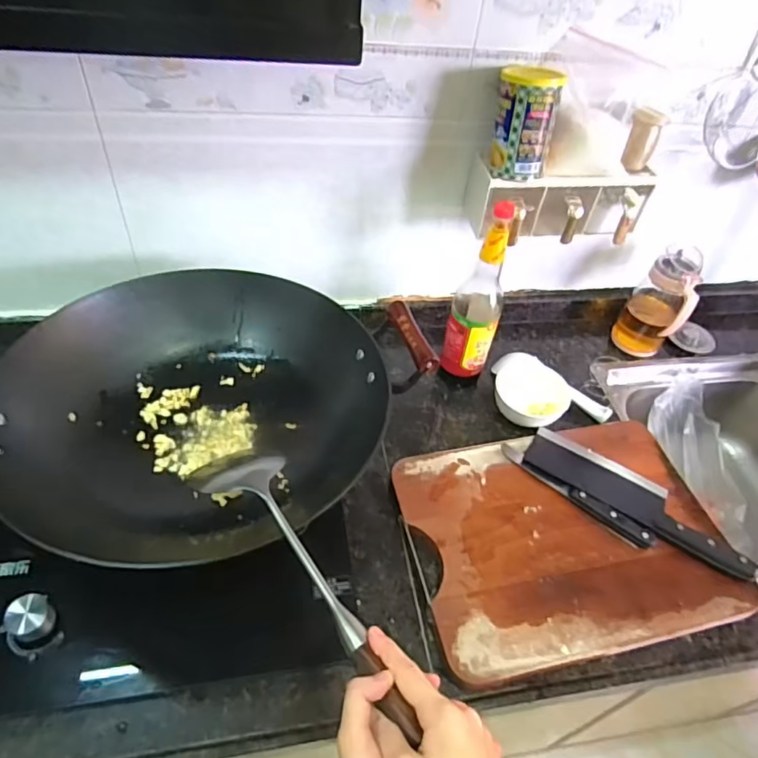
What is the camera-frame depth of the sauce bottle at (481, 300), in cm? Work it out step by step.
Edge pixels: (501, 201), (460, 379)
Actual size parallel to the image plane ≈ 25.4 cm
Size in the image = √((501 − 460)² + (379 − 201)²) = 183 px
Focal length ≈ 550 px
Distance = focal length × actual size / size in the image = 550 × 25.4 / 183 = 76.3 cm
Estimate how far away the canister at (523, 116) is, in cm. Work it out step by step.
Edge pixels: (533, 65), (520, 181)
Actual size parallel to the image plane ≈ 14.5 cm
Size in the image = √((533 − 520)² + (181 − 65)²) = 117 px
Distance = focal length × actual size / size in the image = 550 × 14.5 / 117 = 68.2 cm
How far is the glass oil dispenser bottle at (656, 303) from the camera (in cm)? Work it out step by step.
Edge pixels: (699, 251), (625, 354)
Actual size parallel to the image plane ≈ 21.1 cm
Size in the image = √((699 − 625)² + (354 − 251)²) = 127 px
Distance = focal length × actual size / size in the image = 550 × 21.1 / 127 = 91.4 cm
